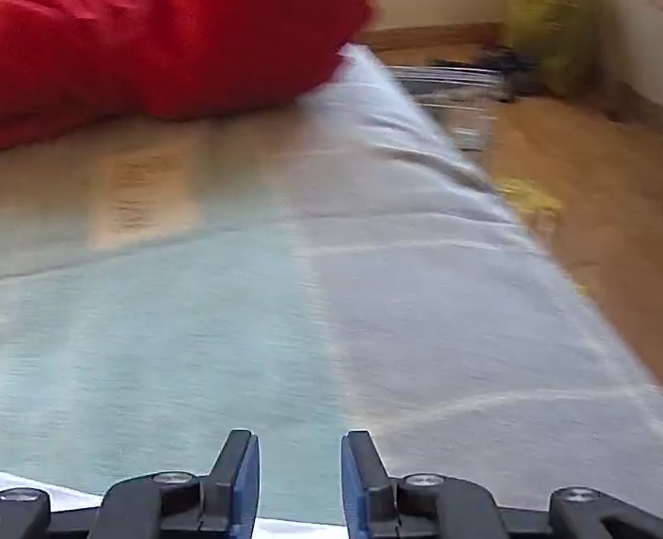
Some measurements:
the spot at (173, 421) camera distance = 31.9 cm
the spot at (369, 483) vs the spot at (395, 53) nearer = the spot at (369, 483)
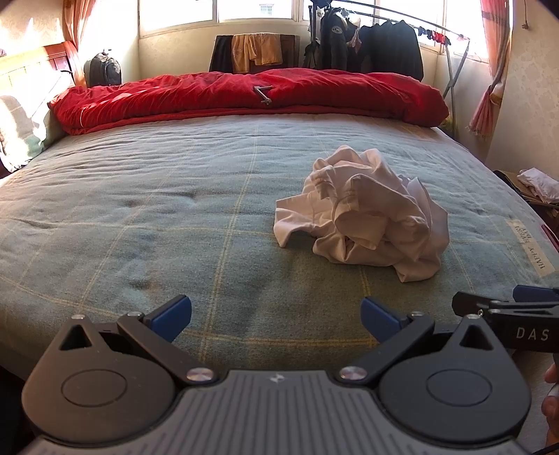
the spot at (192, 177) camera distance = 45.8 cm
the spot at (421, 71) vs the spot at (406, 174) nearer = the spot at (406, 174)
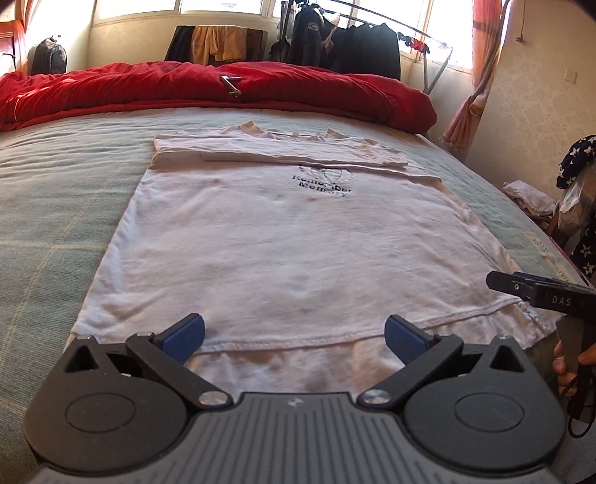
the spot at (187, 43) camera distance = 131.7 cm
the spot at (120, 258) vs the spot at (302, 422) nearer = the spot at (302, 422)
